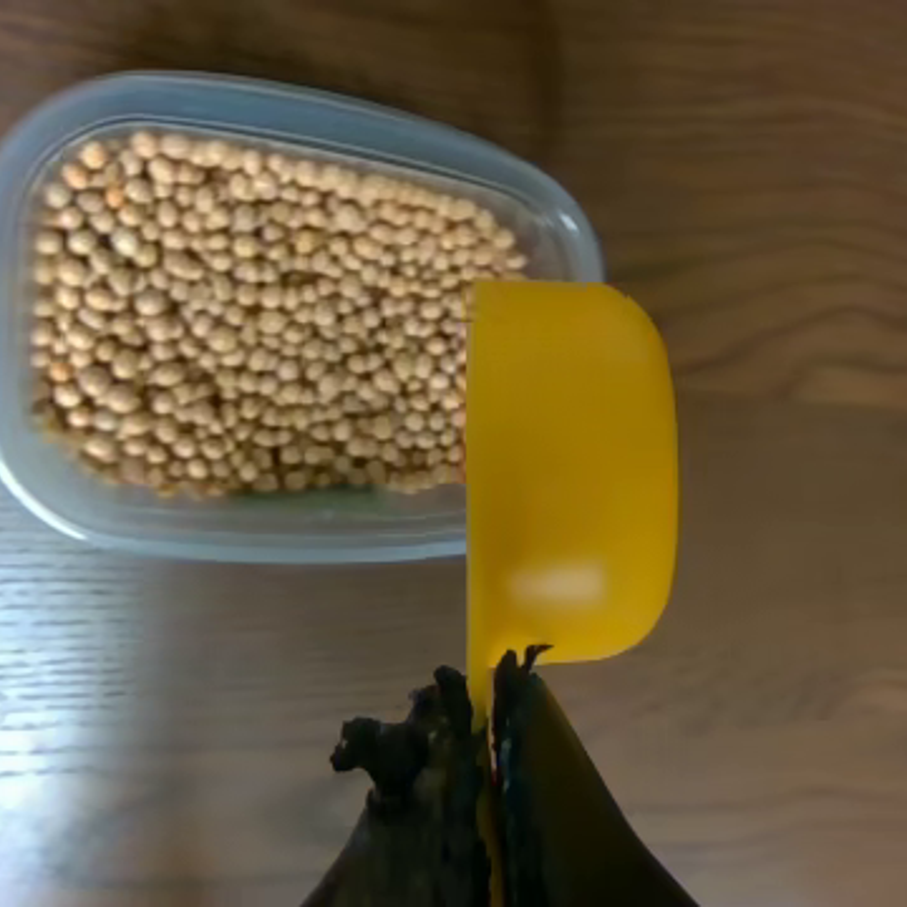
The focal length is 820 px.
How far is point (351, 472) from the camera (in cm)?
25.1
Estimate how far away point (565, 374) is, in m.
0.107
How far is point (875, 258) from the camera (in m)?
0.359
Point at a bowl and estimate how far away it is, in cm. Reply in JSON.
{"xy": [341, 525], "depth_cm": 23.7}
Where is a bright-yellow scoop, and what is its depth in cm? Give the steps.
Location: (570, 386)
Opposite edges: (469, 498), (676, 498)
Apparent span = 676 - 469 = 207 px
True span ~ 2.8 cm
Distance from the camera = focal length * true span / apparent span = 820 * 2.8 / 207 = 11.1 cm
